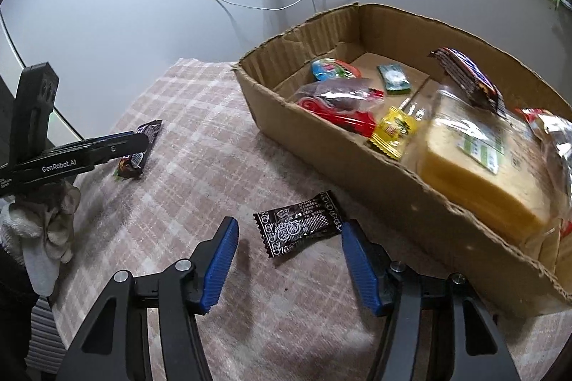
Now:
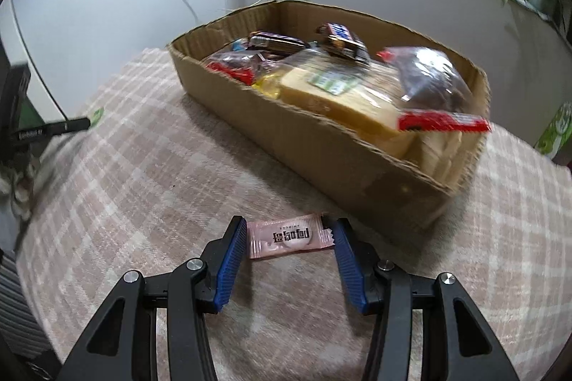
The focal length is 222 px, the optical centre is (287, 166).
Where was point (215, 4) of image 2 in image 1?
[249, 1]
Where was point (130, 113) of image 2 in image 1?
[178, 155]
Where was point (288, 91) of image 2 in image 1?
[439, 163]
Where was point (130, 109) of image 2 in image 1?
[176, 148]
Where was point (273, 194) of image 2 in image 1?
hidden
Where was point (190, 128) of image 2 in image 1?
[286, 195]
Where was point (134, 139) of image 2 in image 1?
[197, 203]
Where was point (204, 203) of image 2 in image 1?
[338, 312]
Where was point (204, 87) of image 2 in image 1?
[322, 151]
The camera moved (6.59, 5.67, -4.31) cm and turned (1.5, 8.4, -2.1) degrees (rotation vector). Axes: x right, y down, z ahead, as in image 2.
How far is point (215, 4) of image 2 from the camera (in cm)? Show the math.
In image 1: (249, 1)
Lens distortion: too large to triangulate
Depth by eye ≈ 49.2 cm
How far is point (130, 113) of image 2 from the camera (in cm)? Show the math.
In image 1: (178, 155)
Lens distortion: too large to triangulate
Depth by eye ≈ 21.8 cm
